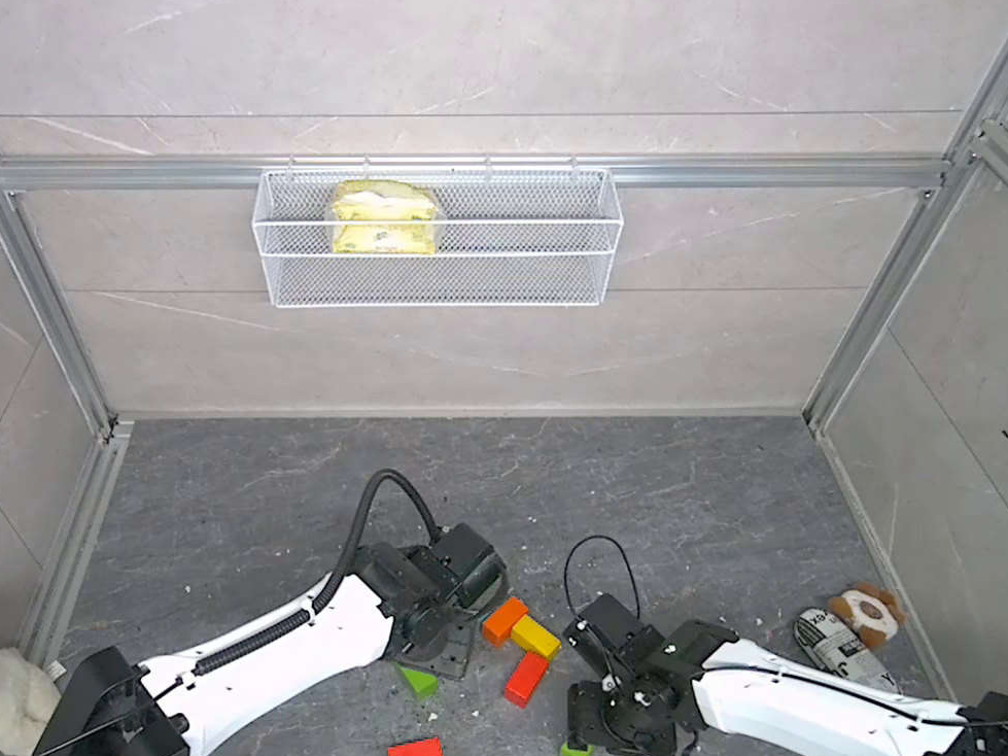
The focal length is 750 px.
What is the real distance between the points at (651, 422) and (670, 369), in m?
0.092
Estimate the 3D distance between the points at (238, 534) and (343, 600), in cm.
56.4
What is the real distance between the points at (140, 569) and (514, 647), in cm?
52.8
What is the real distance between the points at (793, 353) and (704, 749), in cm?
64.9
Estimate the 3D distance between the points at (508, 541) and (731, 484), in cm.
36.6
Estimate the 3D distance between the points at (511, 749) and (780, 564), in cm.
47.6
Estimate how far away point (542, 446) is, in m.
1.197
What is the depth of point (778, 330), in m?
1.152
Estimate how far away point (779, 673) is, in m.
0.565
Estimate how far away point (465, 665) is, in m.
0.744
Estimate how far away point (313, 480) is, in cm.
115.5
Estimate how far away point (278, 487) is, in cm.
114.2
